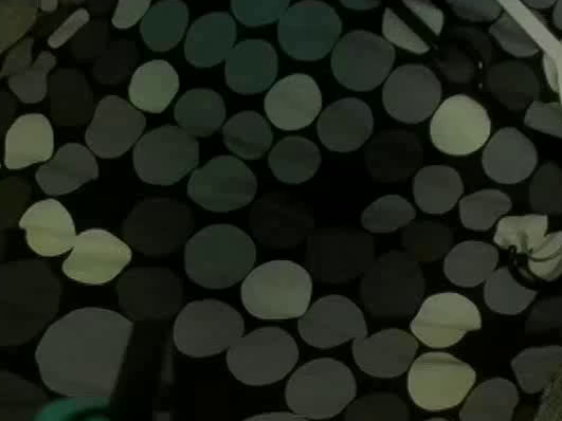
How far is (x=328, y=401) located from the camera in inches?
24.20

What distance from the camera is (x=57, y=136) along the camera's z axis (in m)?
0.637

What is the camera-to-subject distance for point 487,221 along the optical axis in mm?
637

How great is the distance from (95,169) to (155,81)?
8.5 centimetres

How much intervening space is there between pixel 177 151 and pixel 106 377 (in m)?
0.185

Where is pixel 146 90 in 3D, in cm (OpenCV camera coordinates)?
(-10.9, -9.6, 62.8)

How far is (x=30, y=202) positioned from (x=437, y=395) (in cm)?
37.0

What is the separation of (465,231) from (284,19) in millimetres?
221

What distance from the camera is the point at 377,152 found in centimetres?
61.9

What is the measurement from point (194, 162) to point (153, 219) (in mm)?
55

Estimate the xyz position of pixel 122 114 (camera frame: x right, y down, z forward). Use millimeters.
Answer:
(-129, -77, 628)

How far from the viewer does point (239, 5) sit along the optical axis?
624 mm

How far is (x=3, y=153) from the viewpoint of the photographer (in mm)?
648

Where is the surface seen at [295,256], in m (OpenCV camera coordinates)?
(0.011, 0.037, 0.613)

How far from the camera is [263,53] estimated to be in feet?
2.029

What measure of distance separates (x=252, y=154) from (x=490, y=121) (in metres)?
0.189

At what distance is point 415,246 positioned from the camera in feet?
2.060

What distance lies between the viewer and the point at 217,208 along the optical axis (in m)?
0.607
